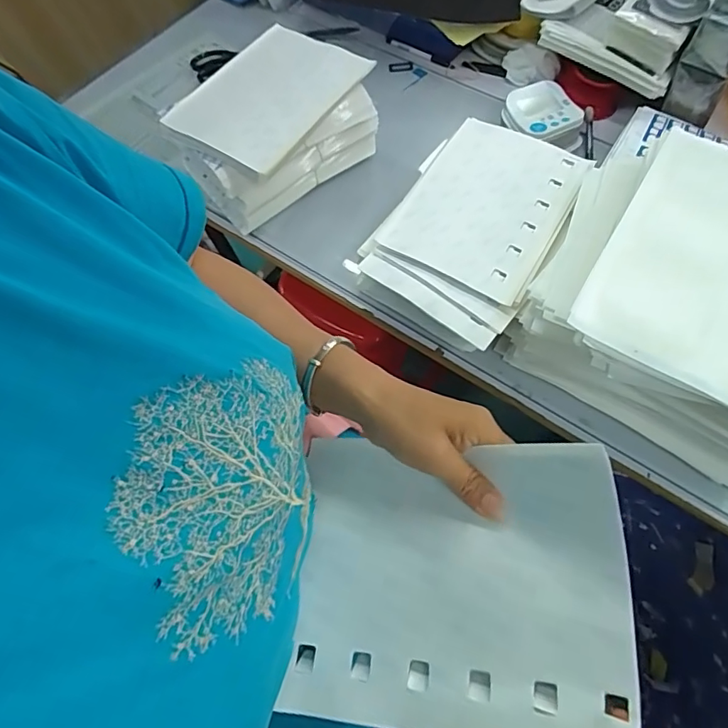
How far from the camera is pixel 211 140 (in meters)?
0.596

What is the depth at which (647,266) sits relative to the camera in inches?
16.65

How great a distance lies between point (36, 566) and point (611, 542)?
0.272 meters

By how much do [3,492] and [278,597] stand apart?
155mm

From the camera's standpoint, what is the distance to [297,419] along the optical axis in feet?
1.025

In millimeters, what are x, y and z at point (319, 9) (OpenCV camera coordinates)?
(-72, -598, 808)

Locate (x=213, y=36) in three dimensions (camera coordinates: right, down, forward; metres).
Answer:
(-0.249, -0.555, 0.834)

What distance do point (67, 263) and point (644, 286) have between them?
0.420 metres

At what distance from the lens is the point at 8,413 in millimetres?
200

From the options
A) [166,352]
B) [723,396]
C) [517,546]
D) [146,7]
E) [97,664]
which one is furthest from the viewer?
[146,7]

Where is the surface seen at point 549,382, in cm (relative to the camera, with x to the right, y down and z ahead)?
(21.3, 1.9, 55.7)

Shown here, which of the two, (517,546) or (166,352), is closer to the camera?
(166,352)

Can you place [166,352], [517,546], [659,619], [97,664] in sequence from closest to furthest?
[97,664] → [166,352] → [517,546] → [659,619]

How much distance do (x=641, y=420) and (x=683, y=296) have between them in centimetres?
16.1

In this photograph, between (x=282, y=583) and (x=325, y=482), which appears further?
(x=325, y=482)

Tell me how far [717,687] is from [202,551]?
86.3cm

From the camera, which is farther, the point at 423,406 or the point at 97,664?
the point at 423,406

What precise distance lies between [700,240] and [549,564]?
32.8 cm

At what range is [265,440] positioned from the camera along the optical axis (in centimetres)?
28.3

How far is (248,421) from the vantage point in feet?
0.905

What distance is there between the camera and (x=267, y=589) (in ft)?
0.942

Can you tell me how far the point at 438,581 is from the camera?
333 mm

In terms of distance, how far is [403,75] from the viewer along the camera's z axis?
2.497 feet
